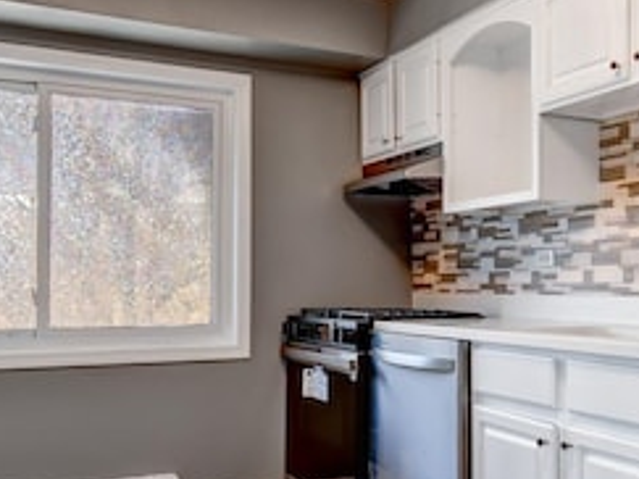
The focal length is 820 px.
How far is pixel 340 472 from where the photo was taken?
3199 millimetres

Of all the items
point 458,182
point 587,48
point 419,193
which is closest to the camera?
point 587,48

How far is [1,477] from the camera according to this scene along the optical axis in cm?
324

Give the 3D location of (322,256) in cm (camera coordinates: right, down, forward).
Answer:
(2, 8, 383)

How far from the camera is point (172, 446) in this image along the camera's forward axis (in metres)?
3.50

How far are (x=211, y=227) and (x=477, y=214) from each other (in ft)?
3.88

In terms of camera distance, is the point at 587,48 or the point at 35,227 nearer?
the point at 587,48

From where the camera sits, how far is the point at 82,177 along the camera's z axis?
3509 millimetres

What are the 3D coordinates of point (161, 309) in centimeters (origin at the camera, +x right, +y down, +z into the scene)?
(-68, 31, 361)

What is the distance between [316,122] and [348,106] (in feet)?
0.60

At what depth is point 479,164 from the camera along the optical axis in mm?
3146

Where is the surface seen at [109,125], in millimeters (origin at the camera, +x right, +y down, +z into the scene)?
(-893, -487, 3575)

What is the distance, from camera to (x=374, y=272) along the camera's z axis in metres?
3.94

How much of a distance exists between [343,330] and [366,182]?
2.39 feet

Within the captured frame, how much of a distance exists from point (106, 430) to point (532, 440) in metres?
1.86

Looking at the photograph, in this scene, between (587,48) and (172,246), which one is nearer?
(587,48)

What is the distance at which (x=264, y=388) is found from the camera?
12.1ft

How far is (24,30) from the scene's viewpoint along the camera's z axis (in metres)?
3.35

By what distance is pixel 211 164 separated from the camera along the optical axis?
3730 mm

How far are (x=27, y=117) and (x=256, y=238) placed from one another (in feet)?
3.51

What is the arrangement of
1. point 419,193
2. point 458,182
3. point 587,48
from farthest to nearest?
1. point 419,193
2. point 458,182
3. point 587,48

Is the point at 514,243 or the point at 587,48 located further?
the point at 514,243

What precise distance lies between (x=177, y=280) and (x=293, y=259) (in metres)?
0.53
